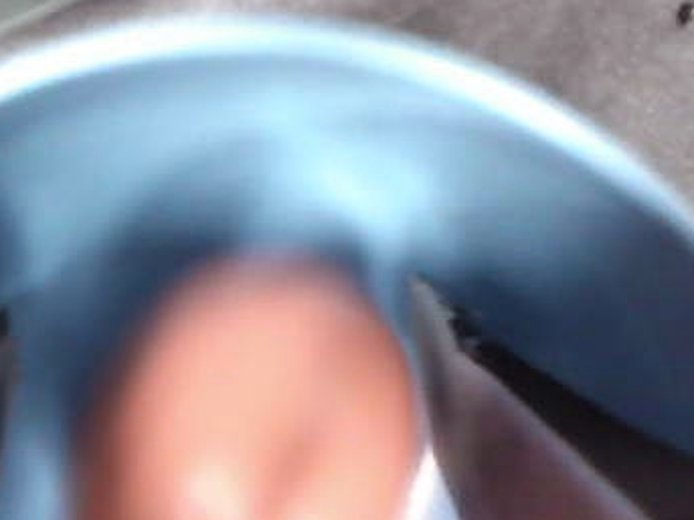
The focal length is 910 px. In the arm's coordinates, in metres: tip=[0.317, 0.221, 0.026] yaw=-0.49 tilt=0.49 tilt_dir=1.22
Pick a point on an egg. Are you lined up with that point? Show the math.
Egg: pixel (237, 450)
Going straight down, the gripper lands at: (221, 331)
Gap right in the picture ≈ 0.004 m
Gap up in the picture ≈ -0.012 m
Picture right, in the arm's axes = (cos(yaw), sin(yaw)) = (cos(-0.49), sin(-0.49)) = (0.882, -0.471)
Picture up, in the arm's axes = (-sin(yaw), cos(yaw)) = (0.471, 0.882)
Move = gap right × picture right + gap up × picture up = 0.004 × (0.882, -0.471) + (-0.012) × (0.471, 0.882) = (-0.002, -0.012) m
Target = tip + move = (0.317, 0.221) + (-0.002, -0.012) = (0.315, 0.209) m
Length of the move = √((-0.002)² + (-0.012)²) = 0.012 m
Lined up (within 0.02 m)? 0.012 < 0.02, so yes
